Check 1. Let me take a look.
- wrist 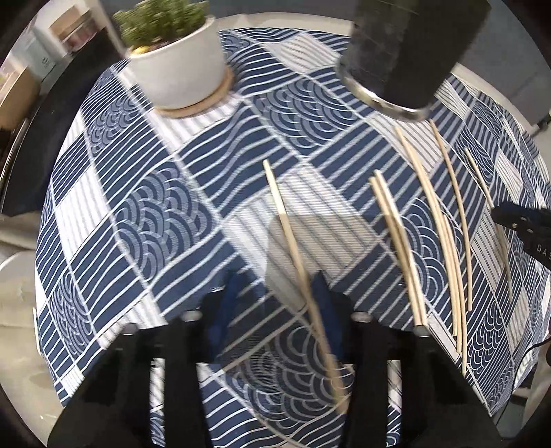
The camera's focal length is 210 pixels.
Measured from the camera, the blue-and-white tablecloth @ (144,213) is 131mm away.
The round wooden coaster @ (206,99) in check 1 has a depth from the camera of 141mm.
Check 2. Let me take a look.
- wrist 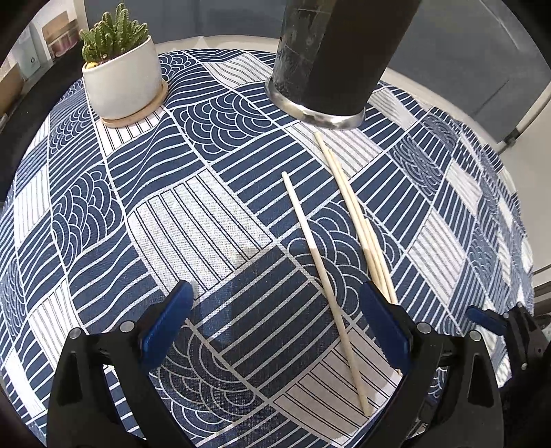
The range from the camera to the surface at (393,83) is 289mm.
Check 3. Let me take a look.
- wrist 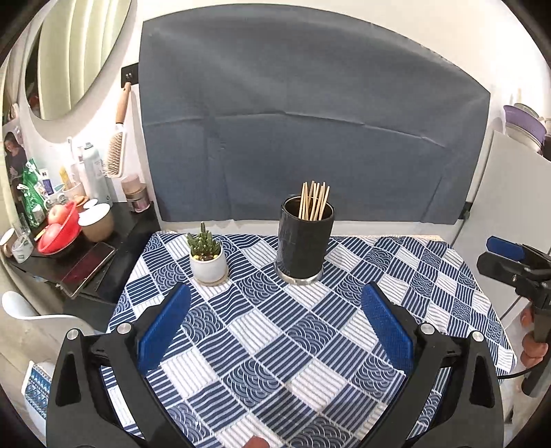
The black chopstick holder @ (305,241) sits 391mm from the camera.
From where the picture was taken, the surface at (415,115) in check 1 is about 130mm away.
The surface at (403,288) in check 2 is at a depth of 134mm.
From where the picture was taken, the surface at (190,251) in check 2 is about 121mm away.
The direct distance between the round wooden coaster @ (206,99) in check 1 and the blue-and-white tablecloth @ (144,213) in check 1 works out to 99mm.
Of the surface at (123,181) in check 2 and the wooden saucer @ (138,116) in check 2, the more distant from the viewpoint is the wooden saucer @ (138,116) in check 2.
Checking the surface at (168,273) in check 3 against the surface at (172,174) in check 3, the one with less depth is the surface at (168,273) in check 3.
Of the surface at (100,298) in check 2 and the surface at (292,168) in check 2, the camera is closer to the surface at (100,298) in check 2.
